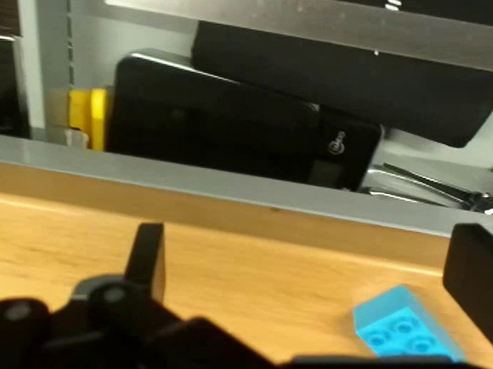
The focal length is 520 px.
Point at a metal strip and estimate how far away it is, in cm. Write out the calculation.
Location: (442, 40)
Opposite edges: (348, 45), (355, 4)
Apparent size = sqrt((355 - 348)^2 + (45 - 4)^2) = 42 px
Actual size ≈ 2.7 cm
Depth = focal length * actual size / apparent size = 520 * 2.7 / 42 = 33.4 cm
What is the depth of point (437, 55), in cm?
35.2
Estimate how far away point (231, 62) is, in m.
0.381
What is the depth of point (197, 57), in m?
0.383
